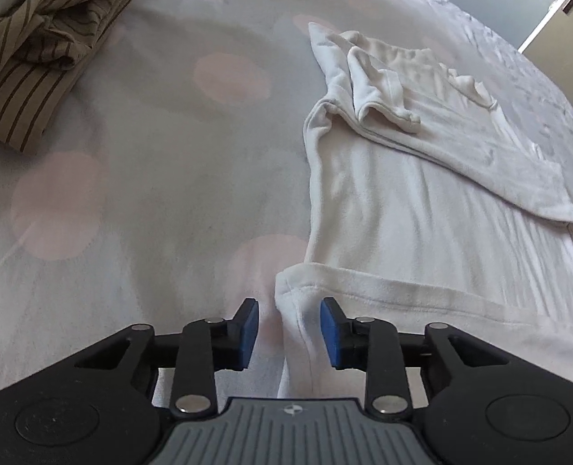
farther one between the spot at [504, 9] and the spot at [264, 8]	the spot at [504, 9]
the spot at [191, 181] z distance from camera	20.8 cm
depth reading for the spot at [500, 99]	50.6 cm
the spot at [332, 100] range from camera	26.0 cm
